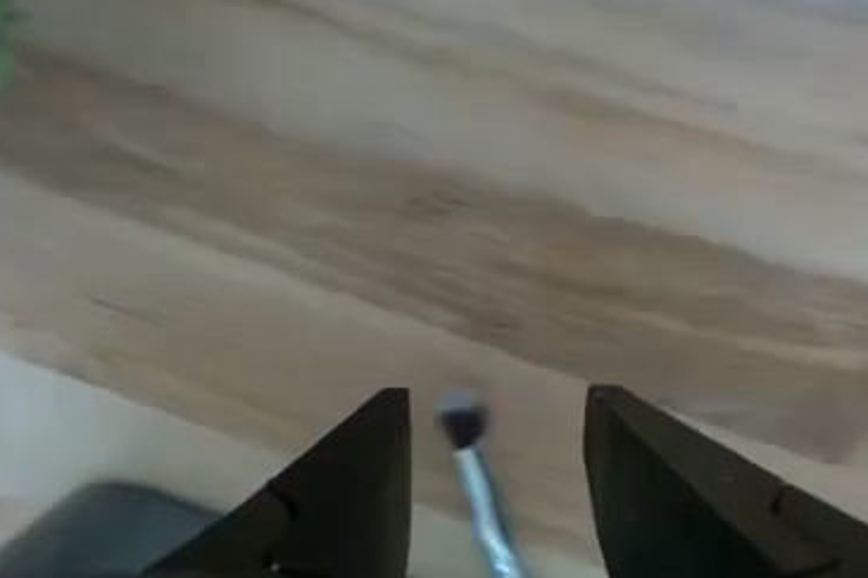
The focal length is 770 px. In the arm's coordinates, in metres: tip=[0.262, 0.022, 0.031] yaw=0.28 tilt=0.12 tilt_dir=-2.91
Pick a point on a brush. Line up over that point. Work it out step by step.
Brush: at (462, 410)
Where the gripper would land: (517, 305)
Error right in the image: about -0.011 m
Error up in the image: about -0.025 m
Image right, in the arm's axes = (cos(yaw), sin(yaw)) = (cos(0.28), sin(0.28)) = (0.961, 0.276)
Image up, in the arm's axes = (-sin(yaw), cos(yaw)) = (-0.276, 0.961)
Move = error right * image right + error up * image up = -0.011 * (0.961, 0.276) + (-0.025) * (-0.276, 0.961) = (-0.004, -0.027) m
Target = tip + move = (0.262, 0.022) + (-0.004, -0.027) = (0.258, -0.005) m
Distance to move = sqrt((-0.004)^2 + (-0.027)^2) = 0.027 m
Lined up before the move (within 0.02 m)? 0.027 >= 0.02, so no
